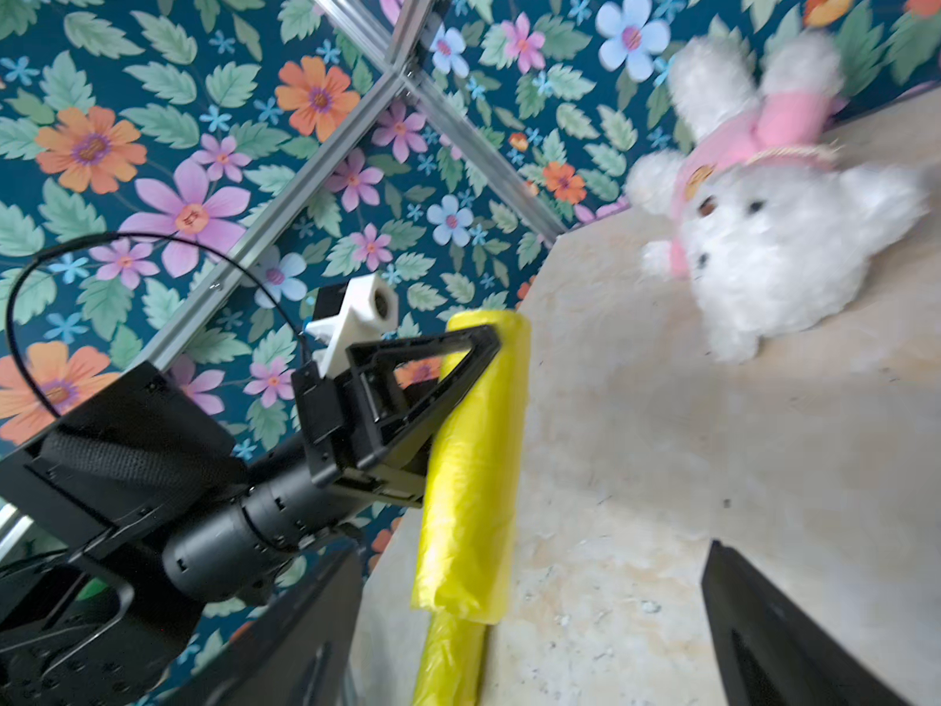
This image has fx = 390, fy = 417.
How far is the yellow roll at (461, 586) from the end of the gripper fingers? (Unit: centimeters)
approx. 9.7 cm
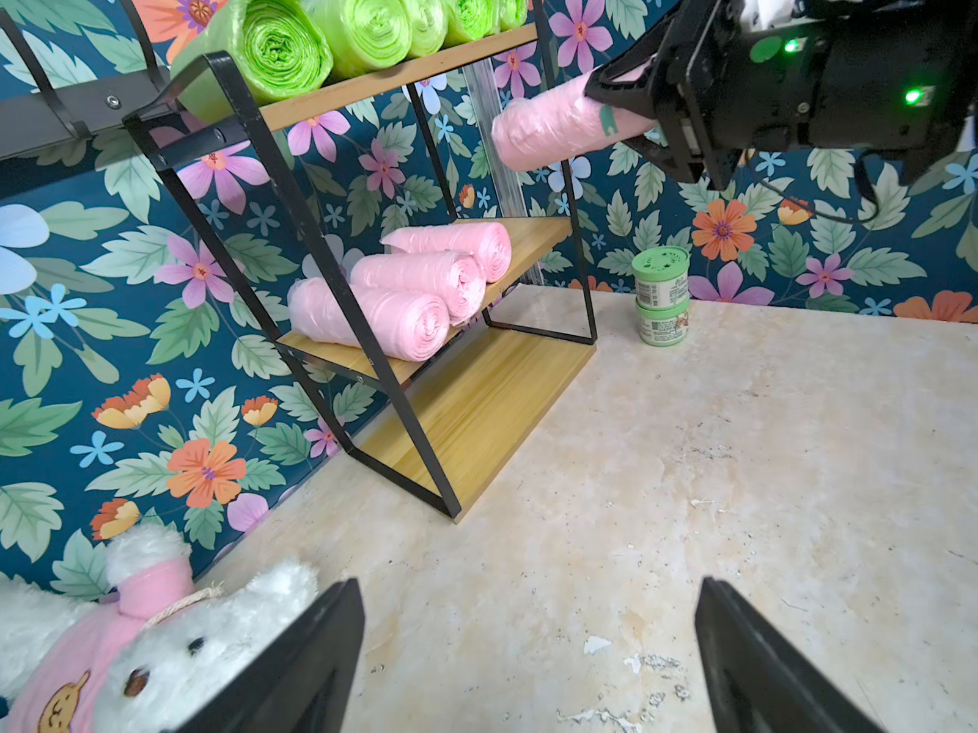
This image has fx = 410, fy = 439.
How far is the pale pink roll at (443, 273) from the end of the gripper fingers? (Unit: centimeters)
approx. 27.6 cm
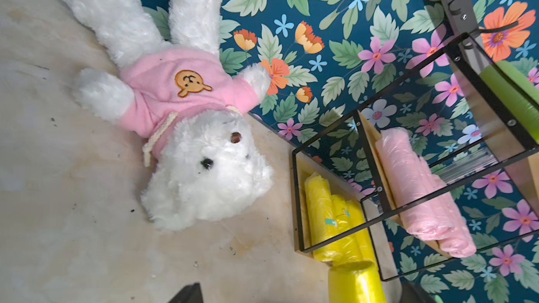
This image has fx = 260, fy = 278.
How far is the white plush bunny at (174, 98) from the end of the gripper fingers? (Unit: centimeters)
approx. 26.0 cm
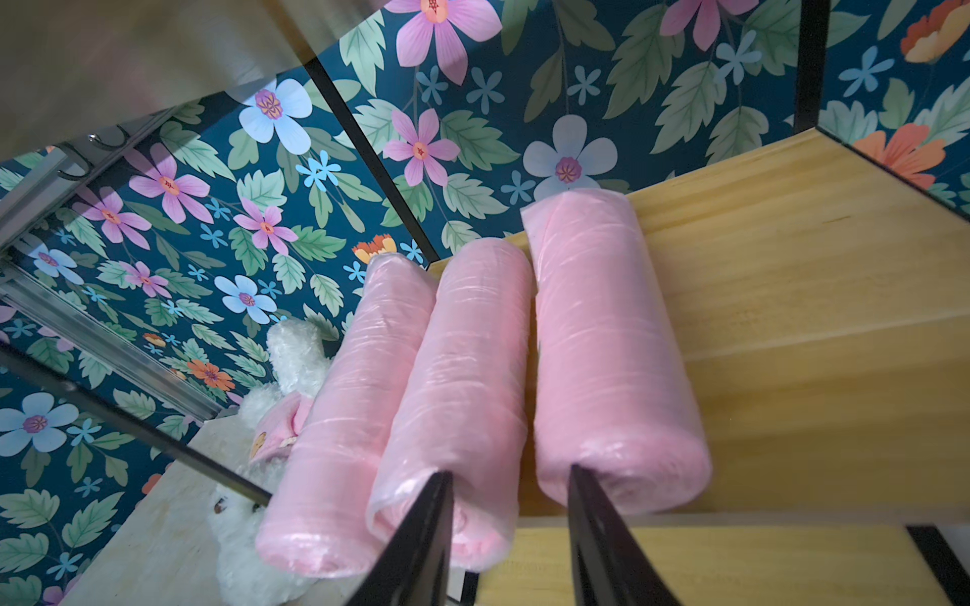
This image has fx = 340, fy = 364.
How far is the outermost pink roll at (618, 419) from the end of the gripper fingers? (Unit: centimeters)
approx. 3.4 cm
